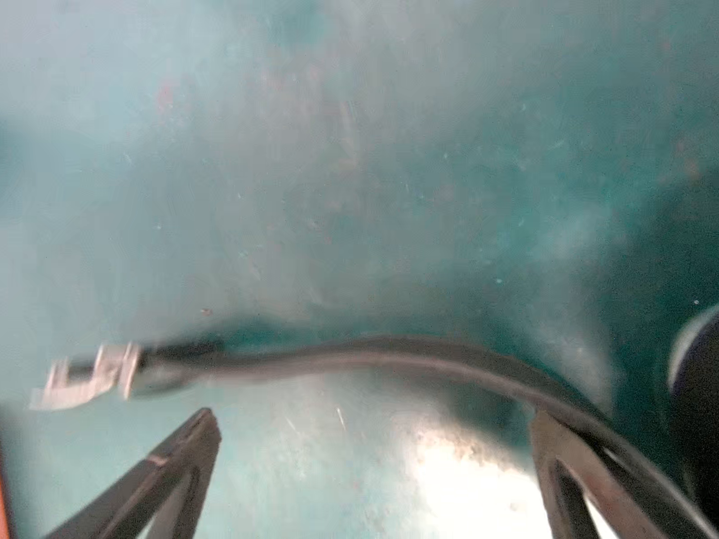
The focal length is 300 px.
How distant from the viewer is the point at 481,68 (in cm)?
10.7

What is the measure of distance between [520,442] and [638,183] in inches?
3.49

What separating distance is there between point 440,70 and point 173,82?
0.467 ft

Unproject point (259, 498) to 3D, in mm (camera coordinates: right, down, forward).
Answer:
(-49, 105, 150)

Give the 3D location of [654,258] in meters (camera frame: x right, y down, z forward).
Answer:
(0.091, -0.003, 0.091)

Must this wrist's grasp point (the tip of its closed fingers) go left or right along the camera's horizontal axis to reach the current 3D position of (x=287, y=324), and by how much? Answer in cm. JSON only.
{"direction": "left", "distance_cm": 3.5}

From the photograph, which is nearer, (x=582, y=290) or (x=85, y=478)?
(x=582, y=290)

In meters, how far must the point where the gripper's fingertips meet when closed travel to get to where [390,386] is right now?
0.030

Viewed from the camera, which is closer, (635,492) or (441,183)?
(635,492)

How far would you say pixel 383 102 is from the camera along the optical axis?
12.1cm

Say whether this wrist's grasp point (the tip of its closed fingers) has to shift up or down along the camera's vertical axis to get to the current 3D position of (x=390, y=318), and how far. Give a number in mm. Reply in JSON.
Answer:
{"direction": "up", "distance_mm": 30}

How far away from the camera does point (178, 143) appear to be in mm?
162

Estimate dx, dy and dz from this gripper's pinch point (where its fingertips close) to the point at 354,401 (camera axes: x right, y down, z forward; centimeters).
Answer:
(-0.4, 0.4, 3.3)

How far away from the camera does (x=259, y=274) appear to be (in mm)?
146

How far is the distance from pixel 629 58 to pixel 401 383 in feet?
0.422

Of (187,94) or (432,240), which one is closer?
(432,240)

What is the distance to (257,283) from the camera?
0.479 ft

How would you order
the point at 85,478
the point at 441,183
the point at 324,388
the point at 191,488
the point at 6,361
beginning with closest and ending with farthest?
1. the point at 191,488
2. the point at 441,183
3. the point at 324,388
4. the point at 85,478
5. the point at 6,361

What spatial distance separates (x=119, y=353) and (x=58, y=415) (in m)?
0.081

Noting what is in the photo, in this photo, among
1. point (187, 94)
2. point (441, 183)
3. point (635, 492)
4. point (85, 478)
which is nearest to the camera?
point (635, 492)

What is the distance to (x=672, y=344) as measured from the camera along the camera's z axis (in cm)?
9.0

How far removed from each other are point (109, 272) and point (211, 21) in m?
0.146

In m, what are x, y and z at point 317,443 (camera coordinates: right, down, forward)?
(-0.019, 0.073, 0.137)

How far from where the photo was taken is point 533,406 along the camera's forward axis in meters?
0.098

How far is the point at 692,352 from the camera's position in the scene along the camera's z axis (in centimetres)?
8.9

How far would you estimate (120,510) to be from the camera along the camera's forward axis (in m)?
0.062
